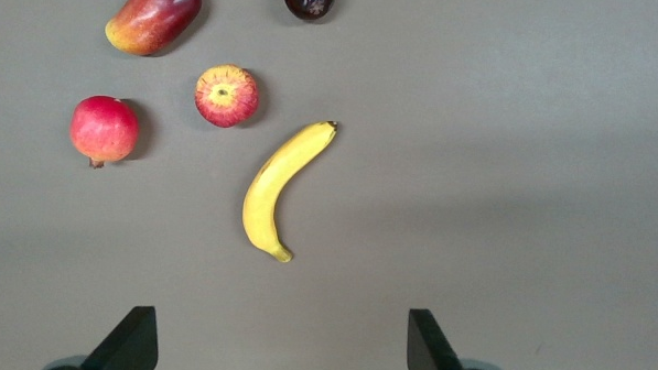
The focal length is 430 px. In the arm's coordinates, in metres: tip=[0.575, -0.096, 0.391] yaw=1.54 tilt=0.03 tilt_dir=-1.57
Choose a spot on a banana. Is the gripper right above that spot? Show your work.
Banana: pixel (263, 192)
Where the gripper would land: (309, 190)
Offset right in the picture ≈ -0.055 m
Offset up in the picture ≈ 0.003 m
Picture right, in the arm's axes = (cos(yaw), sin(yaw)) = (cos(1.54), sin(1.54)) = (0.031, 1.000)
Picture up, in the arm's axes = (-sin(yaw), cos(yaw)) = (-1.000, 0.031)
Move = offset right × picture right + offset up × picture up = -0.055 × (0.031, 1.000) + 0.003 × (-1.000, 0.031) = (-0.005, -0.055) m
Target = tip + move = (0.575, -0.096) + (-0.005, -0.055) = (0.570, -0.151) m
Distance to move = √((-0.005)² + (-0.055)²) = 0.055 m
Lined up (within 0.02 m)? 0.055 ≥ 0.02, so no
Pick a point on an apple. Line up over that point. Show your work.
Apple: pixel (226, 96)
Where the gripper would land: (309, 190)
Offset right in the picture ≈ -0.091 m
Offset up in the picture ≈ 0.117 m
Picture right, in the arm's axes = (cos(yaw), sin(yaw)) = (cos(1.54), sin(1.54)) = (0.031, 1.000)
Picture up, in the arm's axes = (-sin(yaw), cos(yaw)) = (-1.000, 0.031)
Move = offset right × picture right + offset up × picture up = -0.091 × (0.031, 1.000) + 0.117 × (-1.000, 0.031) = (-0.120, -0.087) m
Target = tip + move = (0.575, -0.096) + (-0.120, -0.087) = (0.455, -0.183) m
Distance to move = √((-0.120)² + (-0.087)²) = 0.148 m
Lined up before the move (within 0.02 m)? 0.148 ≥ 0.02, so no
